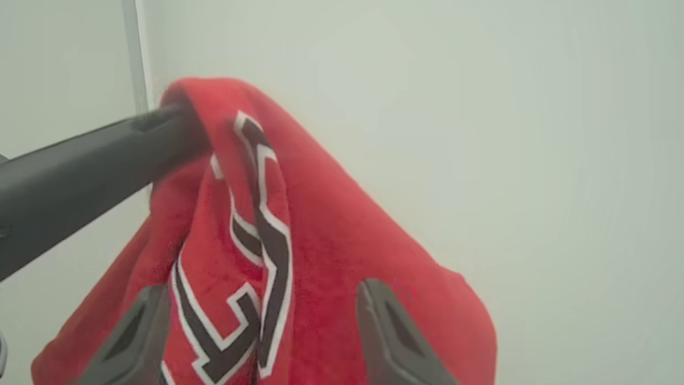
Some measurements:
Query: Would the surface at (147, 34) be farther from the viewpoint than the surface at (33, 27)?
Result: Yes.
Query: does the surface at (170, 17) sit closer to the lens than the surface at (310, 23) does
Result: No.
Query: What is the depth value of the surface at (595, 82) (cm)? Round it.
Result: 51 cm.
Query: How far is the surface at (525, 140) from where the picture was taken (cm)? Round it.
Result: 55 cm.
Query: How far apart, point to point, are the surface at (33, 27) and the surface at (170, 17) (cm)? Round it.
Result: 22 cm.
